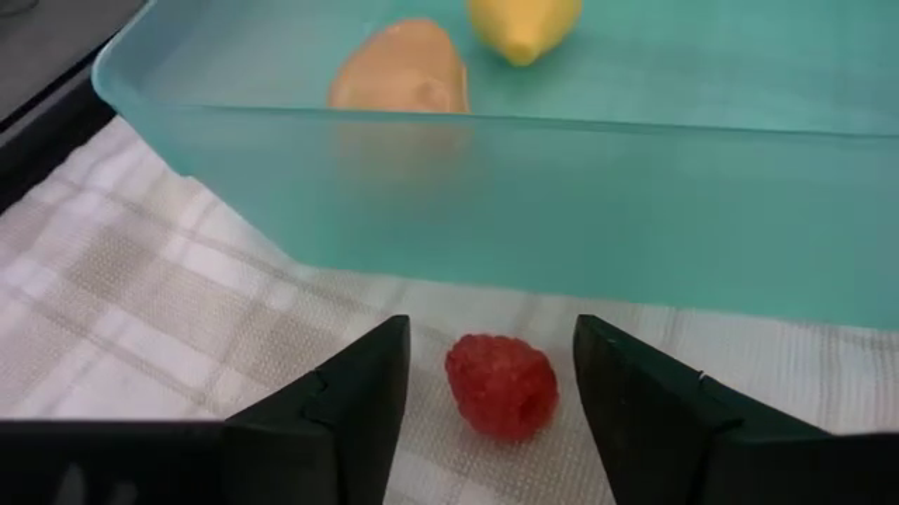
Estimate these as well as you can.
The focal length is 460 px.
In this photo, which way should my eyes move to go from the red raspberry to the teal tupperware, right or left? right
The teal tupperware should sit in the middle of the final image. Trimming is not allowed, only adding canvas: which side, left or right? right
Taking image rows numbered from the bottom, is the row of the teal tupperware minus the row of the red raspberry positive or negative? positive
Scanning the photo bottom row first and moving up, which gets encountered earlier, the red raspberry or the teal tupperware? the red raspberry
